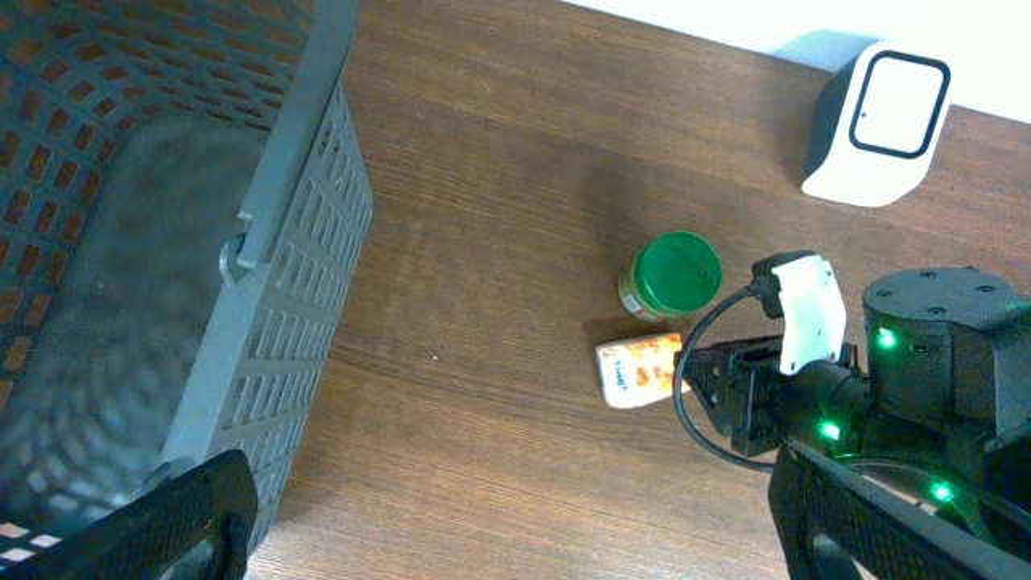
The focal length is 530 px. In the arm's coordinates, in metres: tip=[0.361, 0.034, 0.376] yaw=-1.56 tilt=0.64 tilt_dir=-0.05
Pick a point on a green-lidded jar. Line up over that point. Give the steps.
Green-lidded jar: pixel (670, 281)
Spot straight below the gripper: (495, 407)
Gap right in the picture: about 0.138 m
Gap up in the picture: about 0.104 m
Picture right, in the arm's axes = (cos(yaw), sin(yaw)) = (cos(-1.56), sin(-1.56)) = (0.011, -1.000)
Picture up, in the arm's axes = (-sin(yaw), cos(yaw)) = (1.000, 0.011)
Move = gap right * picture right + gap up * picture up = 0.138 * (0.011, -1.000) + 0.104 * (1.000, 0.011) = (0.106, -0.137) m
New position = tip + move = (0.361, 0.034) + (0.106, -0.137) = (0.467, -0.103) m
Length of the move = sqrt(0.106^2 + (-0.137)^2) = 0.173 m
Lined up before the move (within 0.02 m)? 0.173 >= 0.02, so no
